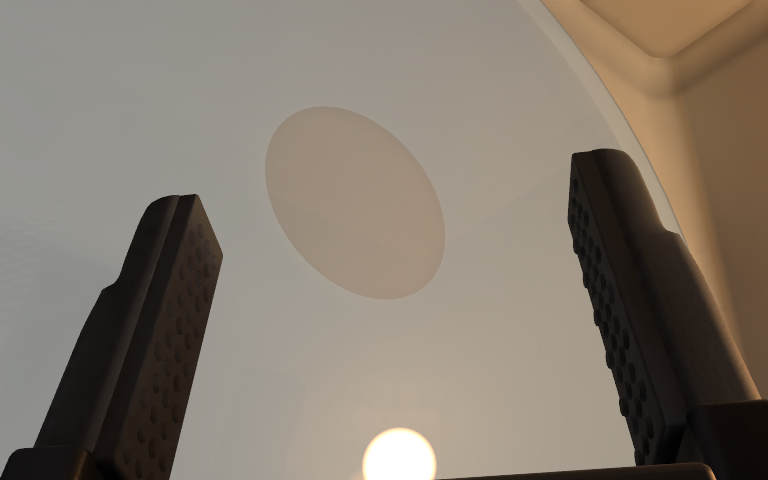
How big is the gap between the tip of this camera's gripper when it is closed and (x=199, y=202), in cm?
3.5

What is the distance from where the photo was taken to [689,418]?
0.265 ft

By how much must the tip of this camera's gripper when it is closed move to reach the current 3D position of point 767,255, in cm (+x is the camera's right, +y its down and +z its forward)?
(15.0, 1.3, 13.7)

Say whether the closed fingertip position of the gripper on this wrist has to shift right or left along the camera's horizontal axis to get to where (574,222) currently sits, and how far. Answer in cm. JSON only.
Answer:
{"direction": "right", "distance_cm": 3.4}

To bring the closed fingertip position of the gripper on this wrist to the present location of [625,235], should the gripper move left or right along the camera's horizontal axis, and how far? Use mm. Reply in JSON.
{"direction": "right", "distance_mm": 36}

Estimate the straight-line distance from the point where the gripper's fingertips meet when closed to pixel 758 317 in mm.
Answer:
197

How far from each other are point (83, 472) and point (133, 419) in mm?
10

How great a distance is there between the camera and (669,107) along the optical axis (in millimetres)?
338

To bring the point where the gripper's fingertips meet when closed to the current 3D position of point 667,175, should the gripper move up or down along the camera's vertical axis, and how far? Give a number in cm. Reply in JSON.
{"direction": "up", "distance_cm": 2.3}

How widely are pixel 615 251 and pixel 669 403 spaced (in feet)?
0.087

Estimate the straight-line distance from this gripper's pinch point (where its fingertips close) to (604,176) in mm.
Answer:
40

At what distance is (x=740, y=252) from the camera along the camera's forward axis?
0.278m

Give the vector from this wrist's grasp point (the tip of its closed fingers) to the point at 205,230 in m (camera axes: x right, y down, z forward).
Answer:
(-0.034, 0.005, -0.003)

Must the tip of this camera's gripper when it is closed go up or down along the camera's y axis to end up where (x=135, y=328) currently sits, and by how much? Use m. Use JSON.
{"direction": "down", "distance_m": 0.020}

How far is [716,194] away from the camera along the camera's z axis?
298 mm

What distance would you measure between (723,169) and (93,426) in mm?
287

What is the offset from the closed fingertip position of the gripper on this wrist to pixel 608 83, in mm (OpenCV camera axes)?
(106, -68, 192)

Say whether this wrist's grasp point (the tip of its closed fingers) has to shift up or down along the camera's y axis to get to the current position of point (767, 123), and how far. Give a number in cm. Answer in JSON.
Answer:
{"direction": "up", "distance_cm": 4.3}

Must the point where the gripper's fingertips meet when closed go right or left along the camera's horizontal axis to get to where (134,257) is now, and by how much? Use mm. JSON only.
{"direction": "left", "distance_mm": 43}

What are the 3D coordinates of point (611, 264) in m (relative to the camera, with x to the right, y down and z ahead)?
(0.034, 0.004, 0.101)
